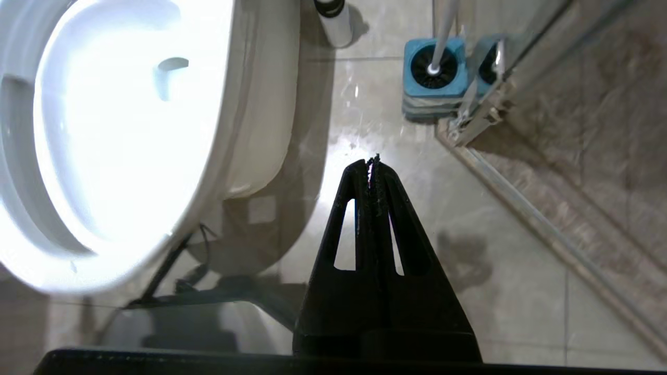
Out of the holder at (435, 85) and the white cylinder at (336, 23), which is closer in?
The holder.

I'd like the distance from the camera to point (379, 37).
76.4 cm or so.

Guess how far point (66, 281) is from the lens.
Roughly 37.8 cm.

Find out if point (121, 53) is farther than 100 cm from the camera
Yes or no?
No

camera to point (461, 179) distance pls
70.8 cm from the camera.

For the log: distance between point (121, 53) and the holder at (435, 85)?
About 50.4 cm.

